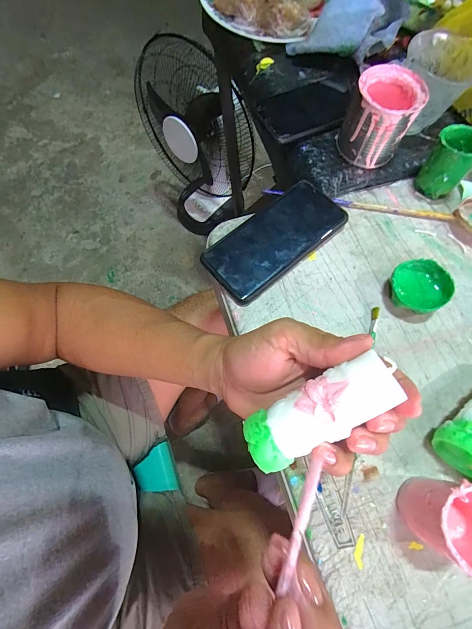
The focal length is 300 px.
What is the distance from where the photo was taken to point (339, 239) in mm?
337

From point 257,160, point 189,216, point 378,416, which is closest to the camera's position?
point 378,416

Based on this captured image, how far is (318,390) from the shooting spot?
0.192m

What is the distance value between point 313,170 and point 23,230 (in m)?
1.386

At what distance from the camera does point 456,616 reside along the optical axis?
21.6 cm

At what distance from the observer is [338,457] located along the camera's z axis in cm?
19.9

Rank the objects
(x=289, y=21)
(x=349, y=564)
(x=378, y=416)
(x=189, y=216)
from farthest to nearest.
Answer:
1. (x=189, y=216)
2. (x=289, y=21)
3. (x=349, y=564)
4. (x=378, y=416)

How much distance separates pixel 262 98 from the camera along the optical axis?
397 millimetres

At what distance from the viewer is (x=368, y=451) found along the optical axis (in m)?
0.195

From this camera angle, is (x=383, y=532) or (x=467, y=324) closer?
(x=383, y=532)

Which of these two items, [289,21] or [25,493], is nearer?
[25,493]

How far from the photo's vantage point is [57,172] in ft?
4.769

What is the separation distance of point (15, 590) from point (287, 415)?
21.9cm

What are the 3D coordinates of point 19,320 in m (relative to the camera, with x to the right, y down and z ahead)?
(-0.208, 0.005, 0.283)

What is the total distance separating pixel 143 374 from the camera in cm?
31.4

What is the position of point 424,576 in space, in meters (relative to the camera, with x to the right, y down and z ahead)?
(0.143, 0.199, 0.224)

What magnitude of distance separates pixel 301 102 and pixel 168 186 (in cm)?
106.2

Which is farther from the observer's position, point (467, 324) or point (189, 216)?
point (189, 216)

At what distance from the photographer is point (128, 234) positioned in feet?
4.078

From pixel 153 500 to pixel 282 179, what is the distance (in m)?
0.535

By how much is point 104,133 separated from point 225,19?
1.361m

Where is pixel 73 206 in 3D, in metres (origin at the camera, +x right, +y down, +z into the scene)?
(-0.726, -0.482, 1.319)

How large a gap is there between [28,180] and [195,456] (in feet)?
4.862
